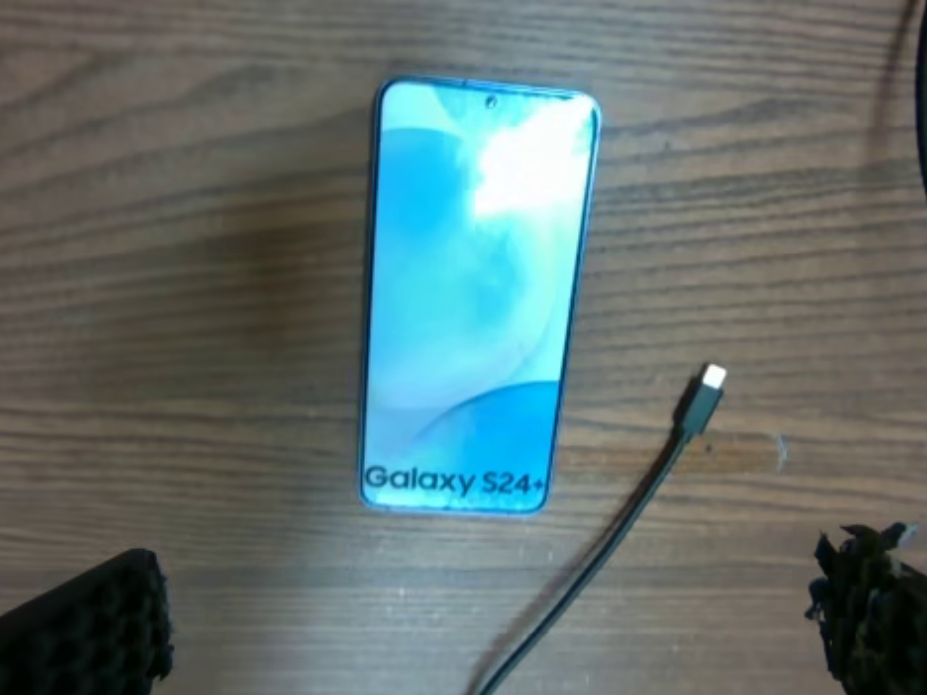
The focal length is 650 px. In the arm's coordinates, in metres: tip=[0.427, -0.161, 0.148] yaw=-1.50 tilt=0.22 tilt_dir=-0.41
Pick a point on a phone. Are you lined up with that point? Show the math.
Phone: pixel (486, 147)
Going straight down, the gripper lands at: (433, 346)
Gap right in the picture ≈ 0.018 m
Gap up in the picture ≈ 0.070 m
Picture right, in the arm's axes = (cos(yaw), sin(yaw)) = (cos(-1.50), sin(-1.50)) = (0.071, -0.997)
Picture up, in the arm's axes = (-sin(yaw), cos(yaw)) = (0.997, 0.071)
Move = gap right × picture right + gap up × picture up = 0.018 × (0.071, -0.997) + 0.070 × (0.997, 0.071) = (0.071, -0.013) m
Target = tip + move = (0.427, -0.161) + (0.071, -0.013) = (0.498, -0.174) m
Distance to move = √(0.071² + (-0.013)²) = 0.072 m
Lined up (within 0.02 m)? 0.072 ≥ 0.02, so no
